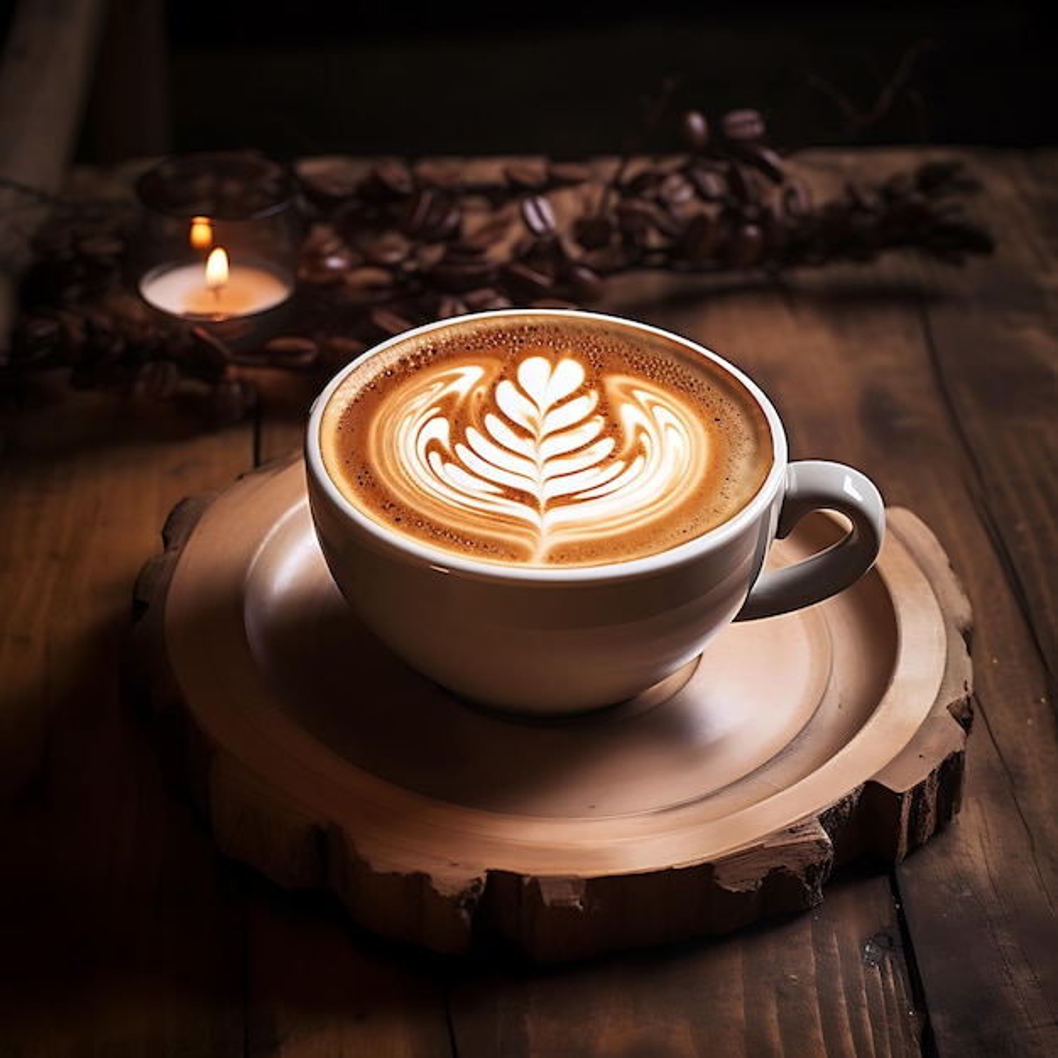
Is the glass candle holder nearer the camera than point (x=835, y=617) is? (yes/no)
No.

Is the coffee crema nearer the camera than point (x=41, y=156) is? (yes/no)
Yes.

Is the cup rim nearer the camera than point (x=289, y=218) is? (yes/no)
Yes.

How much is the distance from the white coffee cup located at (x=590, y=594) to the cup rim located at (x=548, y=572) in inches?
Roughly 0.4 in.

